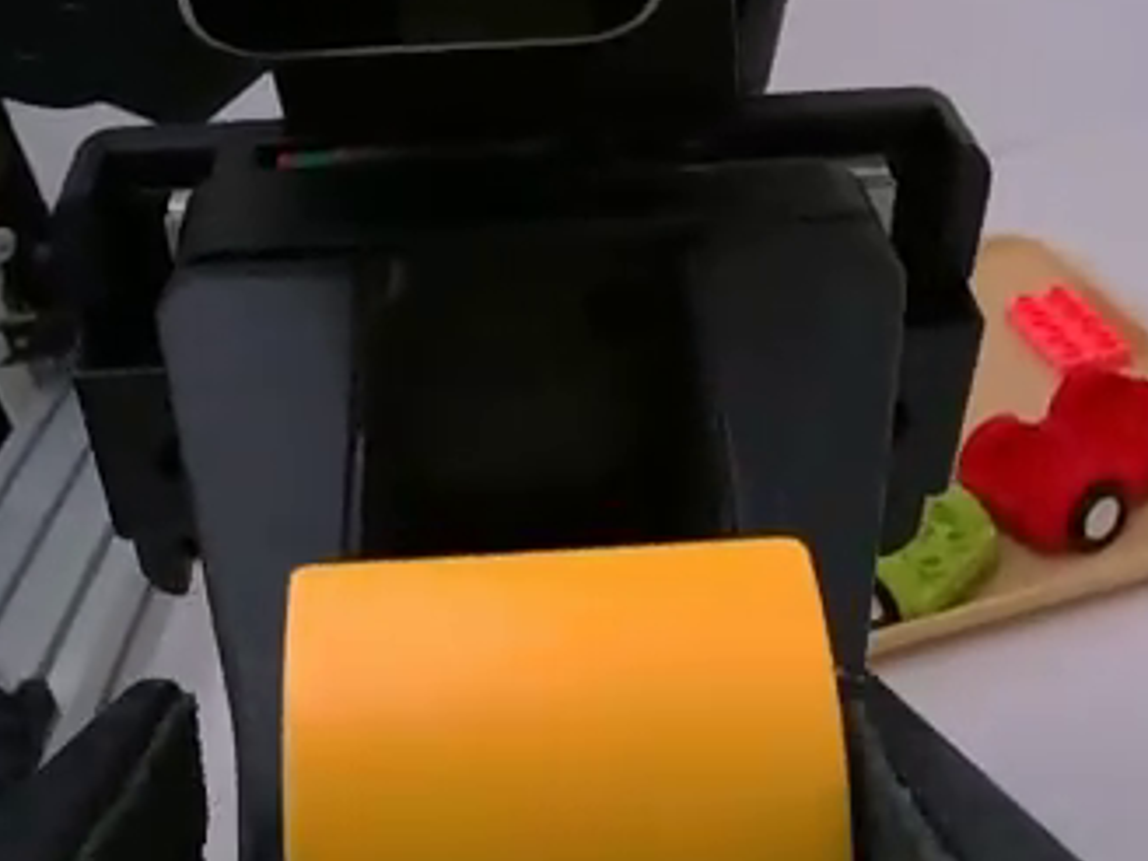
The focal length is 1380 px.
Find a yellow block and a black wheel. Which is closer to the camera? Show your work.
Yellow block: at (568, 806), depth ≈ 7.8 cm
Black wheel: at (1097, 523), depth ≈ 50.3 cm
Compare the depths: 7.8 < 50.3
Closer: yellow block
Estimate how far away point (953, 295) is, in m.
0.159
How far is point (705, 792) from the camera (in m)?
0.078
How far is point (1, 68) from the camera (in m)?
0.221
